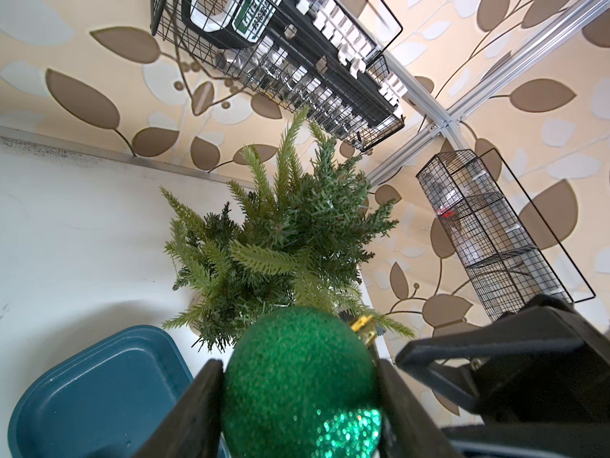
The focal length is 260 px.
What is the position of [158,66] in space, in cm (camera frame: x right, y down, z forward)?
(-24.2, -24.9, 41.2)

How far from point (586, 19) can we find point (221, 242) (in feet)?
2.792

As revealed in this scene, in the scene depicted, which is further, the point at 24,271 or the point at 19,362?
the point at 24,271

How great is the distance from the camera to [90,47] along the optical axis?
36.3cm

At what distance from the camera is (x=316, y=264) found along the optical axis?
0.237m

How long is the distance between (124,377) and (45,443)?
90 mm

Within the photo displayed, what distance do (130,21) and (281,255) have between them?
1.311 feet

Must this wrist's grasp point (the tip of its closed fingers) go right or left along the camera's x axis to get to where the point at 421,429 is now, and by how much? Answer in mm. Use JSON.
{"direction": "right", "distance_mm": 31}

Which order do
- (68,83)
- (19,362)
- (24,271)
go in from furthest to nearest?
(68,83)
(24,271)
(19,362)

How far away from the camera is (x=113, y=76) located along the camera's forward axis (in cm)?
40.4

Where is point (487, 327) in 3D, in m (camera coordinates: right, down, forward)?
(0.098, 0.049, 0.140)

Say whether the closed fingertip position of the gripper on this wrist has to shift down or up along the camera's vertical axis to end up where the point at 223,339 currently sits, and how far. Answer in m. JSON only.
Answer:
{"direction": "down", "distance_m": 0.065}

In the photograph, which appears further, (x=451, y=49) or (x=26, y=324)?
(x=451, y=49)

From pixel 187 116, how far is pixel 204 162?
129mm

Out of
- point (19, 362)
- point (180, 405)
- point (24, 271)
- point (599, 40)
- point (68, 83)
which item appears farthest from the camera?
point (599, 40)

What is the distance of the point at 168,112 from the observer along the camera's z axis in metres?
0.484

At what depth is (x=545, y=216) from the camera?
0.581 metres

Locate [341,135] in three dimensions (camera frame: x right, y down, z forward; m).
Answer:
(0.061, -0.145, 0.427)

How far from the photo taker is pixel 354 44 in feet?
1.017

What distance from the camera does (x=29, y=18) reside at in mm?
319

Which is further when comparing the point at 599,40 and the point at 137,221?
the point at 599,40

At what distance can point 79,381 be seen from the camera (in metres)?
0.327

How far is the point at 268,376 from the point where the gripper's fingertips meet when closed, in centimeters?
2.6

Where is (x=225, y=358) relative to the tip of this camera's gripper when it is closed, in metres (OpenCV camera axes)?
(-0.143, 0.170, 0.366)

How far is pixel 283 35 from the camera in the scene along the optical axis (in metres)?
0.288

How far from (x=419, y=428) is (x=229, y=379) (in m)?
0.054
